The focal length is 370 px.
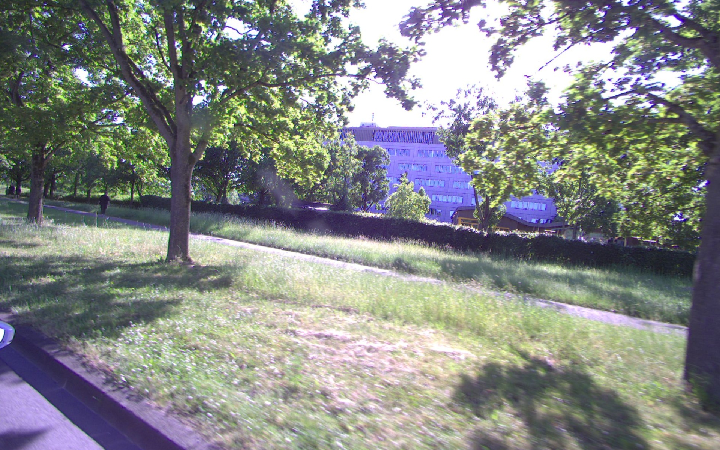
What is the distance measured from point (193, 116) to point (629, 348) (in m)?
9.38

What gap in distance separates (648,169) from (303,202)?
34.7 meters

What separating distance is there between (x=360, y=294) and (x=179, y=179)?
524cm

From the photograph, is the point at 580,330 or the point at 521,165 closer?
the point at 580,330

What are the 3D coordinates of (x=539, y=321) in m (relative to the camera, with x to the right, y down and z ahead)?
(3.04, 1.43, 6.32)

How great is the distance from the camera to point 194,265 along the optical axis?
8833 millimetres

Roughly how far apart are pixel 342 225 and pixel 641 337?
2745 centimetres

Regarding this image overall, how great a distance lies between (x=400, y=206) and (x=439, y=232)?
5684 millimetres

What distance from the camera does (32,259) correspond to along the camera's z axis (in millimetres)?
7409

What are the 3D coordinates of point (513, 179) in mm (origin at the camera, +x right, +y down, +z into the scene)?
(3491, -1231, 8484)

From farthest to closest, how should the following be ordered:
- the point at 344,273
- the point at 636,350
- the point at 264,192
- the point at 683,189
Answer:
the point at 264,192 > the point at 683,189 > the point at 344,273 > the point at 636,350

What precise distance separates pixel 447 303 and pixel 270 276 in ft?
11.3

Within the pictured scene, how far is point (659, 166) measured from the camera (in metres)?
7.36

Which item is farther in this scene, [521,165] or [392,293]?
[521,165]

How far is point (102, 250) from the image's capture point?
9.02 meters

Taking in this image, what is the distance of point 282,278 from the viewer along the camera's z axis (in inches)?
267

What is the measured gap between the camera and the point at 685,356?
4651mm

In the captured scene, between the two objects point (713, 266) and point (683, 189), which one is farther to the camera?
point (683, 189)

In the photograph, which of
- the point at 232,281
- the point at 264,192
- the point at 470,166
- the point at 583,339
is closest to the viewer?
the point at 583,339

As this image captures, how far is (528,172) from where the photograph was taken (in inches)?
327

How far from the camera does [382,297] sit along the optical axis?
6417 mm

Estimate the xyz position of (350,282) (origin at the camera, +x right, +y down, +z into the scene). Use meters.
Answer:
(-0.24, 0.94, 7.69)

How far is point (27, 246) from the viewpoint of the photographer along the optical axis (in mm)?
8863
